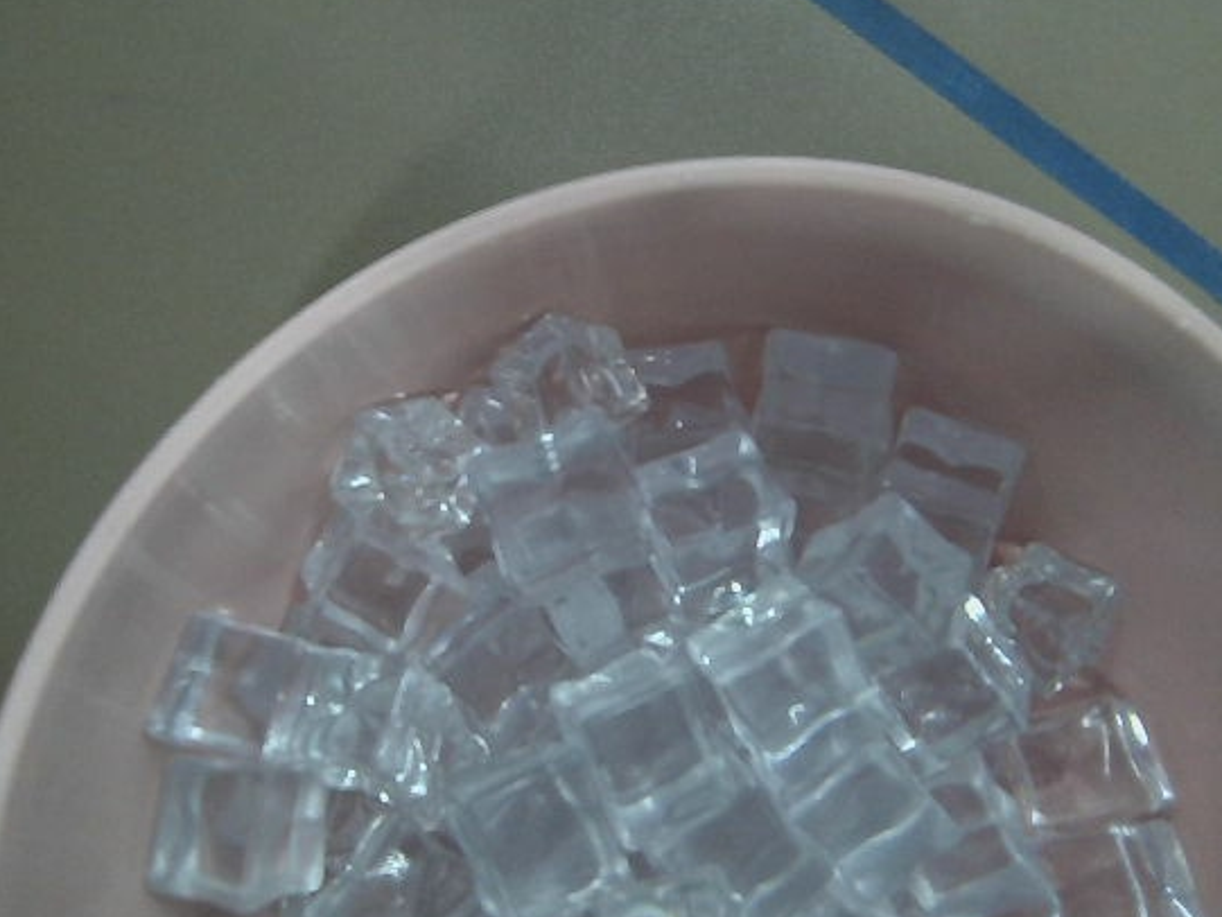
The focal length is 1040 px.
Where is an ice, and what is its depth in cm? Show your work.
Position in the image: (242, 827)
Edge pixels: (156, 824), (321, 850)
Apparent size = √((321 − 156)² + (850 − 824)²) = 167 px
Actual size ≈ 2.7 cm
Distance = focal length × actual size / apparent size = 1040 × 2.7 / 167 = 16.8 cm
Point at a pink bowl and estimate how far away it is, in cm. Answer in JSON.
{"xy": [1028, 330], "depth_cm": 15.9}
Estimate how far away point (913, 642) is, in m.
0.18
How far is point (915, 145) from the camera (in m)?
0.24
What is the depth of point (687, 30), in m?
0.23
